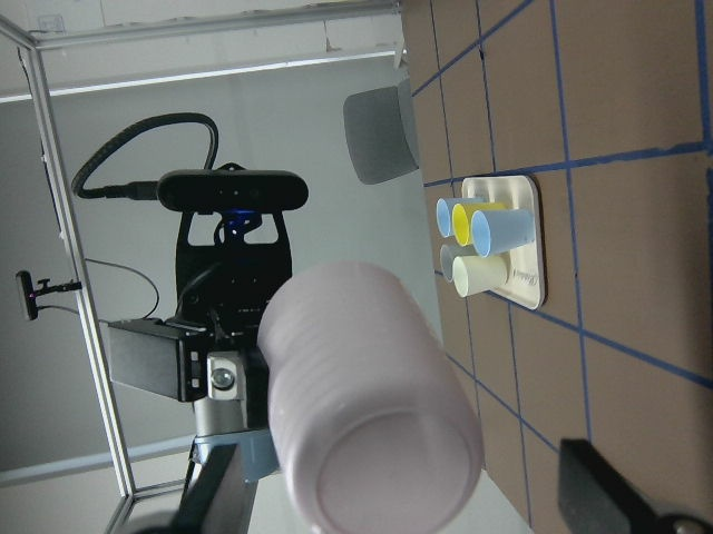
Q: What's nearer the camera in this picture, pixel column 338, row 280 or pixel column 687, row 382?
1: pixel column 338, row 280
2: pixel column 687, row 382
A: 1
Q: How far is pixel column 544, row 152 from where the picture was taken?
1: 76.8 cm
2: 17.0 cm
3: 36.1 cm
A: 1
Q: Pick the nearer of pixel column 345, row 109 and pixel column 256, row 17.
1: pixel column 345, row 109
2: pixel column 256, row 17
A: 2
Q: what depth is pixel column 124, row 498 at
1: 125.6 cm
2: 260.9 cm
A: 1
